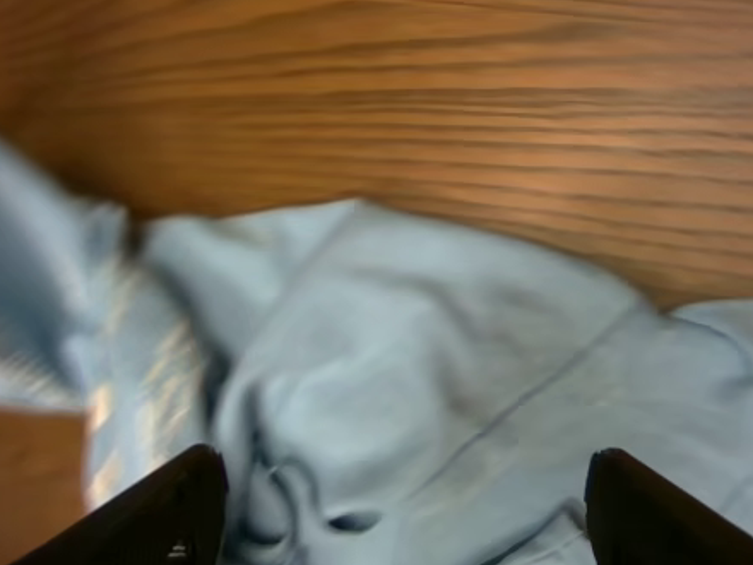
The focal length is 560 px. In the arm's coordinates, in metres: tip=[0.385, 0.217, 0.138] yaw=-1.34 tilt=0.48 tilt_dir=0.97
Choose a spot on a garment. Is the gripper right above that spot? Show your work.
Garment: at (406, 360)
Going straight down, the gripper lands at: (519, 331)
Gap right in the picture ≈ -0.050 m
Gap up in the picture ≈ -0.016 m
Picture right, in the arm's axes = (cos(yaw), sin(yaw)) = (cos(-1.34), sin(-1.34)) = (0.229, -0.973)
Picture up, in the arm's axes = (-sin(yaw), cos(yaw)) = (0.973, 0.229)
Move = gap right × picture right + gap up × picture up = -0.050 × (0.229, -0.973) + (-0.016) × (0.973, 0.229) = (-0.027, 0.045) m
New position = tip + move = (0.385, 0.217) + (-0.027, 0.045) = (0.358, 0.262) m
Distance to move = √((-0.027)² + 0.045²) = 0.052 m
Lined up (within 0.02 m)? 0.052 ≥ 0.02, so no
